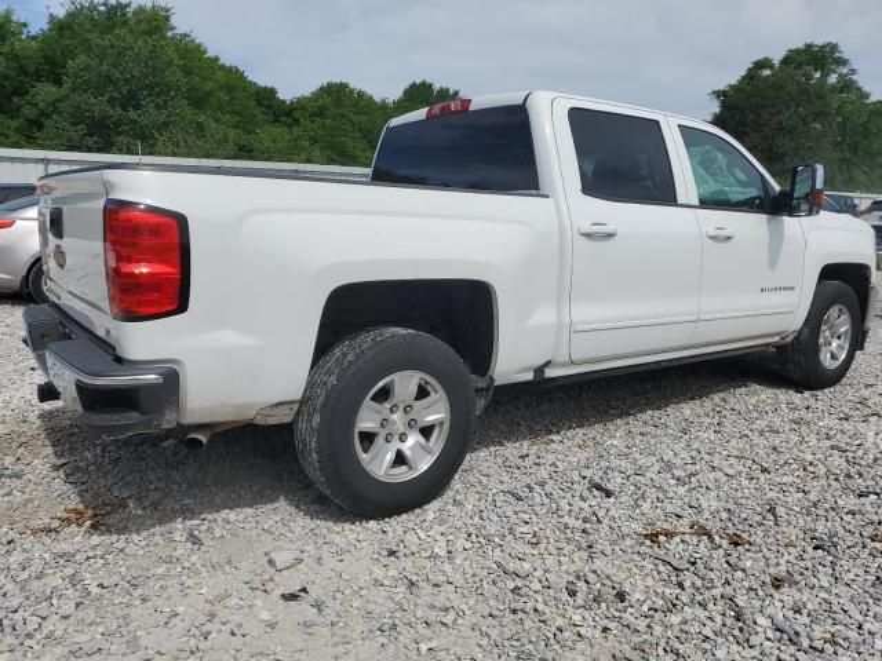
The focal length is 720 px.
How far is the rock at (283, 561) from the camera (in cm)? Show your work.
Endpoints: (268, 564), (302, 553)
Actual span ≈ 13.8 cm
Apparent span = √((302 - 268)² + (564 - 553)²) = 36 px
Depth = focal length × actual span / apparent span = 720 × 13.8 / 36 = 276.0 cm
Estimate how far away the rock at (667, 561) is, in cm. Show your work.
Endpoints: (647, 551), (690, 568)
Actual span ≈ 18.3 cm
Apparent span = √((690 - 647)² + (568 - 551)²) = 46 px
Depth = focal length × actual span / apparent span = 720 × 18.3 / 46 = 286.4 cm
